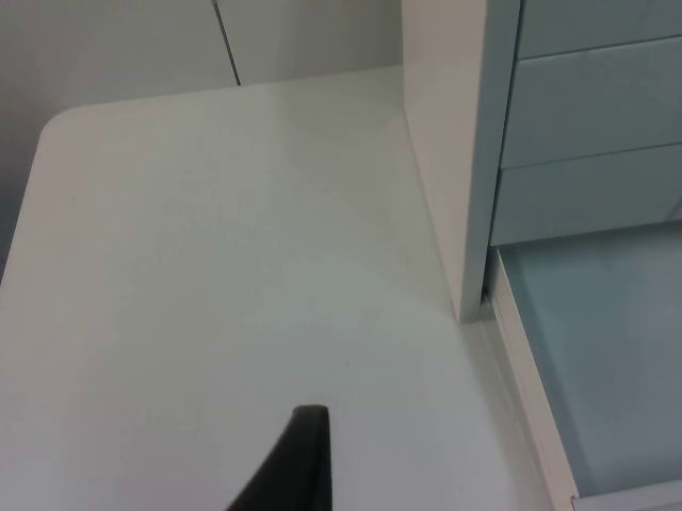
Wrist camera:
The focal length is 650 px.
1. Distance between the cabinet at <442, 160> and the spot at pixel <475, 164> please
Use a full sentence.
The distance from the cabinet at <442, 160> to the spot at pixel <475, 164> is 9.8 cm.
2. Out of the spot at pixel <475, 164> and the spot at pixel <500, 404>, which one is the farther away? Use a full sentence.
Of the spot at pixel <475, 164> and the spot at pixel <500, 404>, the camera is farther from the spot at pixel <500, 404>.
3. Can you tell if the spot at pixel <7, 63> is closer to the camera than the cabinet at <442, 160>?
No
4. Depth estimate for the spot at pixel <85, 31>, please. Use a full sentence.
The distance between the camera and the spot at pixel <85, 31> comes out to 63.2 cm.
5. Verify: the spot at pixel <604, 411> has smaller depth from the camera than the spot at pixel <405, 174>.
Yes
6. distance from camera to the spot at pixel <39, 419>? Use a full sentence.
The spot at pixel <39, 419> has a depth from the camera of 50.2 cm.
